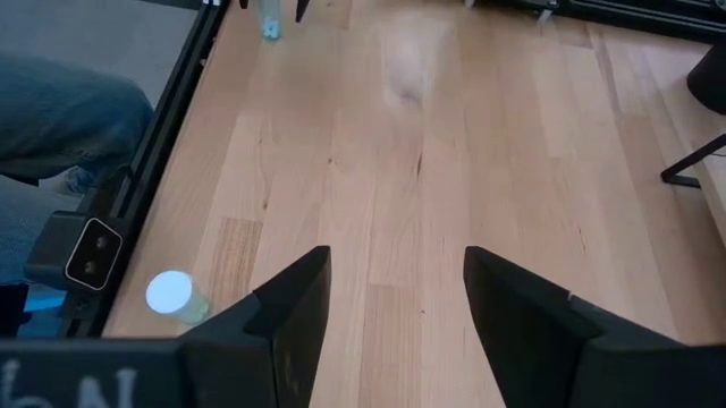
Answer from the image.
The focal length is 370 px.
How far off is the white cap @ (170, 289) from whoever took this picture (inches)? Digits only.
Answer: 9.0
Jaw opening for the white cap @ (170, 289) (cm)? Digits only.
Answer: 2.7
